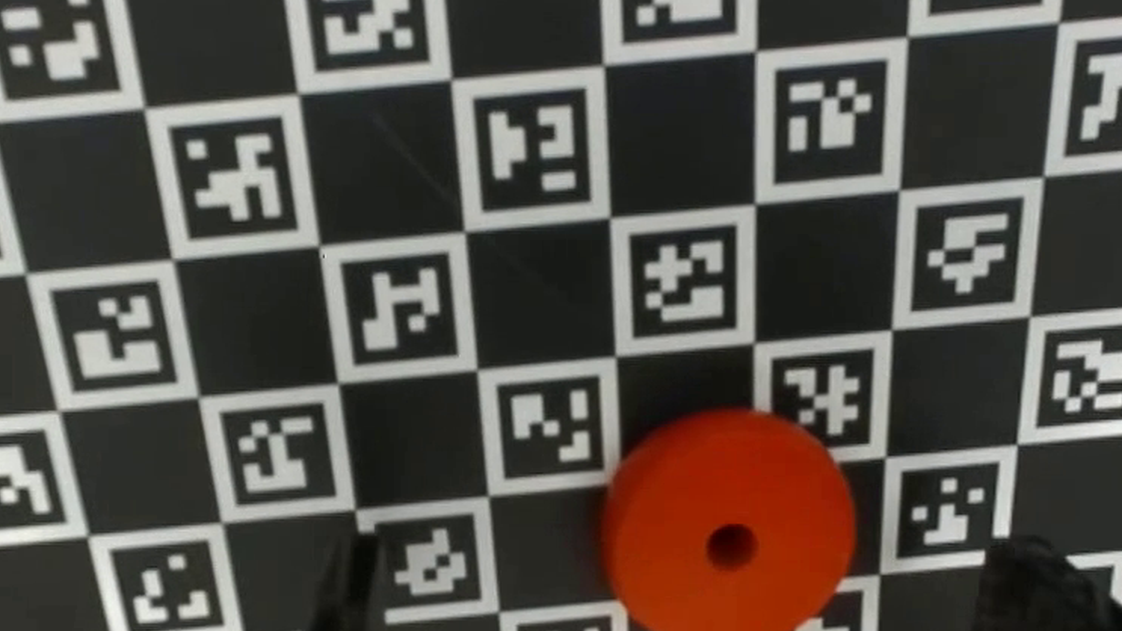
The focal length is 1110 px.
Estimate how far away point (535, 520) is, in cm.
16.7
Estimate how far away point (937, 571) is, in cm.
17.4
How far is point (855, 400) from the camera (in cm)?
16.3
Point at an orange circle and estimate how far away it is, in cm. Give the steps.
Location: (696, 521)
Edges: (600, 531), (856, 531)
Size in pixels = 856 − 600 = 256 px
Physical size ≈ 3.7 cm
Depth = focal length × physical size / size in pixels = 1110 × 3.7 / 256 = 16.0 cm
